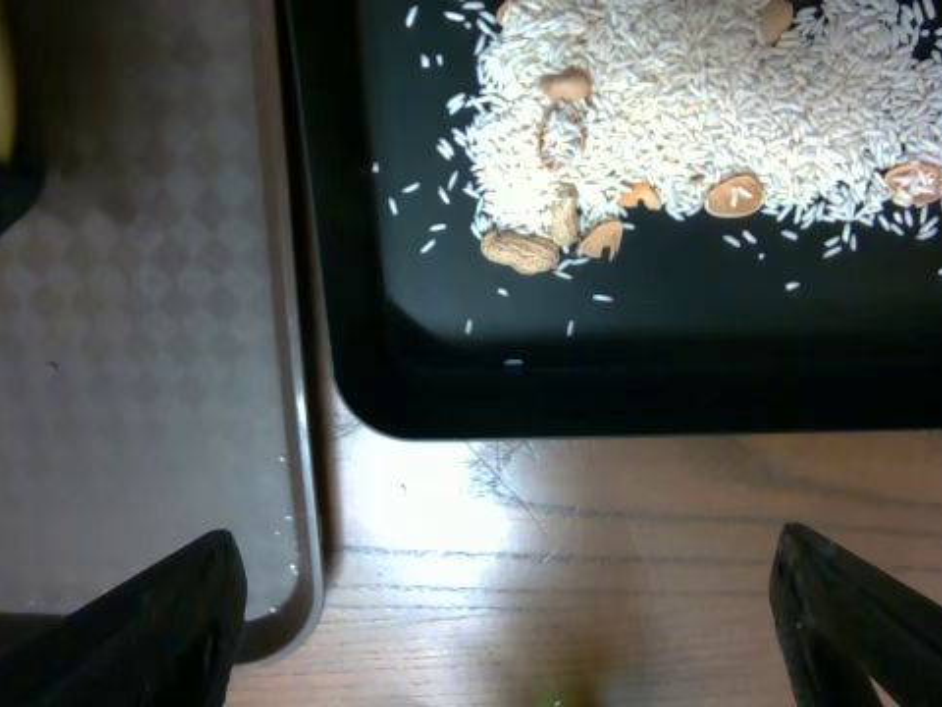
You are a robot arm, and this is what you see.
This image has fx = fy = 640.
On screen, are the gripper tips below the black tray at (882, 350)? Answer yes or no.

Yes

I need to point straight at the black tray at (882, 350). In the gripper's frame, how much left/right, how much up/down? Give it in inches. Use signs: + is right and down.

5.6, 1.0

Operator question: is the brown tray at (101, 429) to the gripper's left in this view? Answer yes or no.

Yes

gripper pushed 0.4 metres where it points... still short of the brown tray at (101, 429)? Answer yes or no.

No

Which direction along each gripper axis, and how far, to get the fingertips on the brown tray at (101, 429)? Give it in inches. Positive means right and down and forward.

-6.4, 2.6, 5.9

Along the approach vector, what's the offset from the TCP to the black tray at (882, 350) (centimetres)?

14.2

